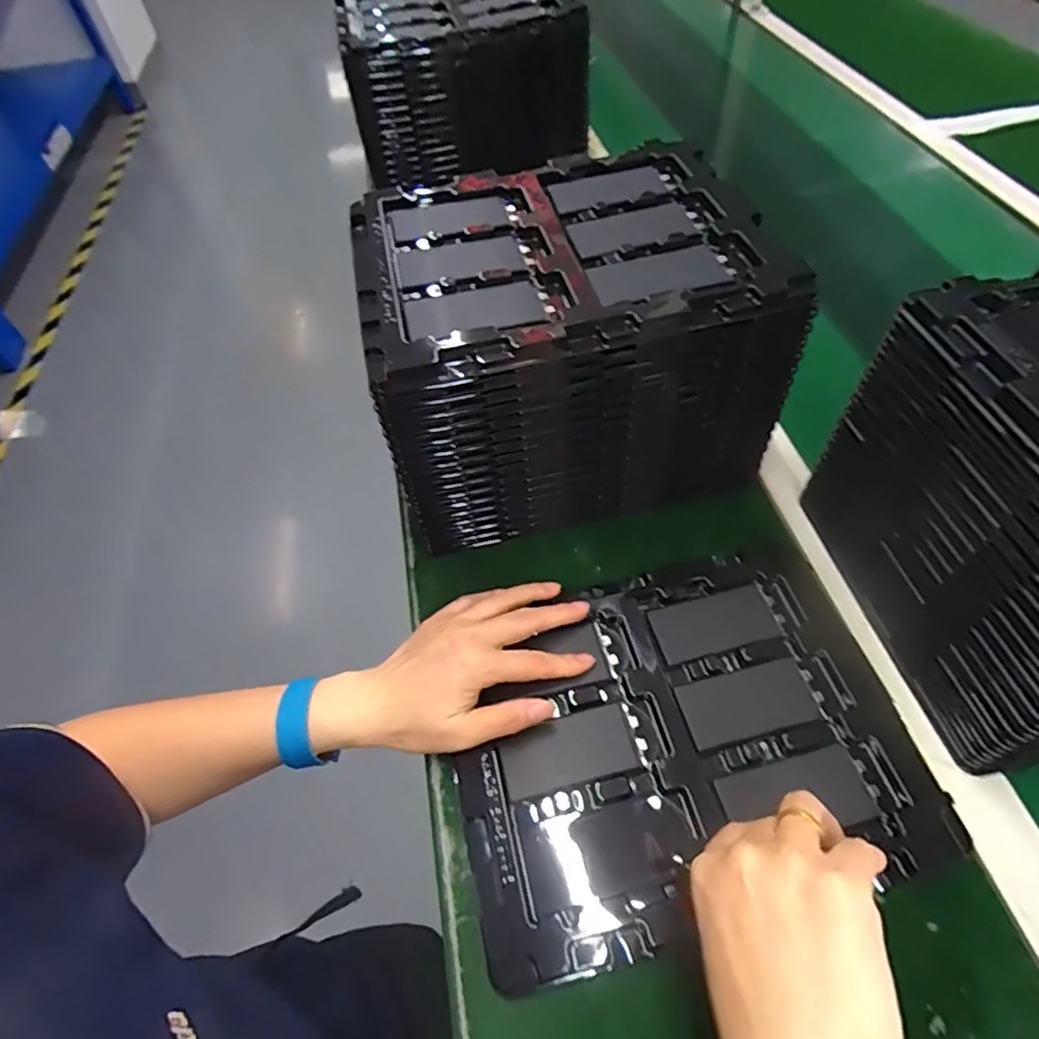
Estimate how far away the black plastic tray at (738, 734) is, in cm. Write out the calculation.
Edges: (484, 957), (957, 812)
Actual size ≈ 31.3 cm
Size in the image = sqrt((957 - 484)^2 + (957 - 812)^2) = 495 px
Focal length ≈ 610 px
Depth = focal length * actual size / size in the image = 610 * 31.3 / 495 = 38.6 cm
